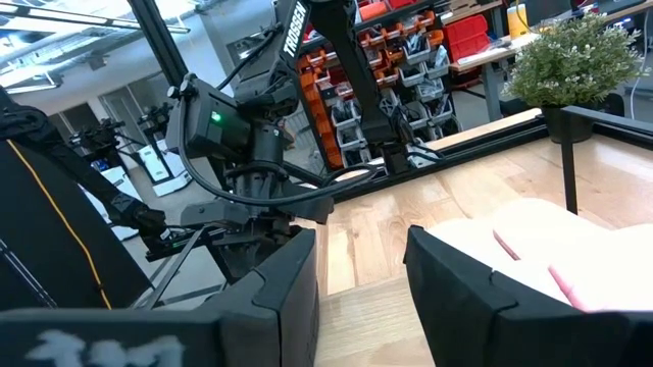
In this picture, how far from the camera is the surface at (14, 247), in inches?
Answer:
Maybe 69.7 in.
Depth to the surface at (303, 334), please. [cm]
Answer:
Around 8.1 cm.
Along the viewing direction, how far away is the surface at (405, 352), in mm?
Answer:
Somewhere near 304 mm.
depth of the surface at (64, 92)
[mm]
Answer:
Maybe 4022 mm.
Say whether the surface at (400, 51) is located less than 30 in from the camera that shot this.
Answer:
no
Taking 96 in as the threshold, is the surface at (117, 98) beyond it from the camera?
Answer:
yes
